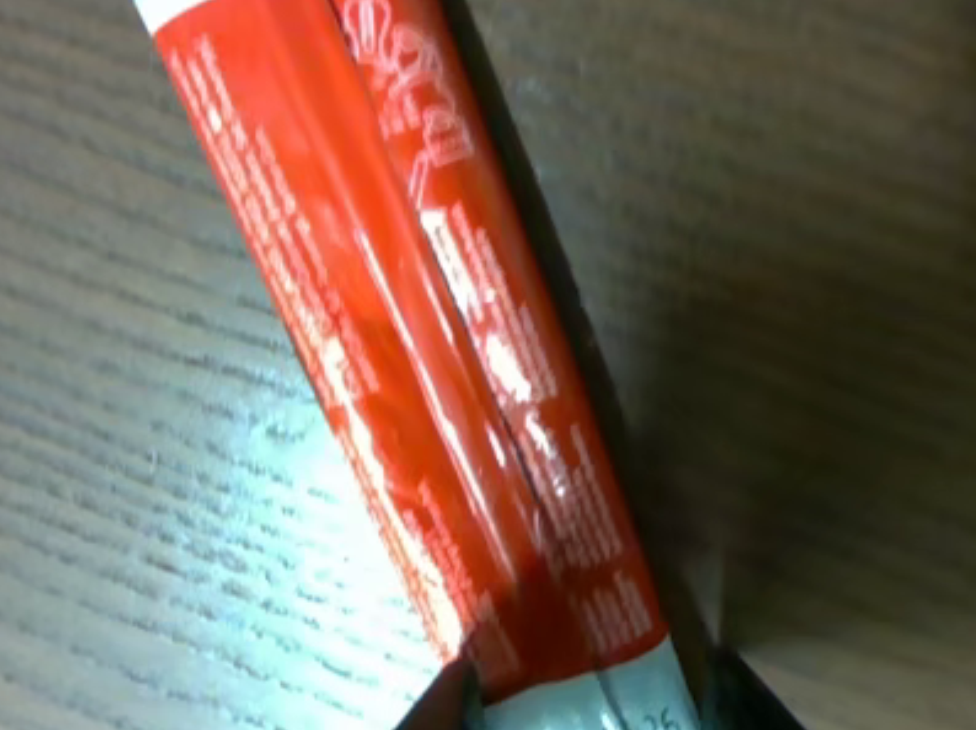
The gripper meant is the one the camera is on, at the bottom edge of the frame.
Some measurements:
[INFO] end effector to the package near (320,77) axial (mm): 16
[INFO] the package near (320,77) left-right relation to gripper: left
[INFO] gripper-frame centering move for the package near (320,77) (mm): 26 left / 70 up
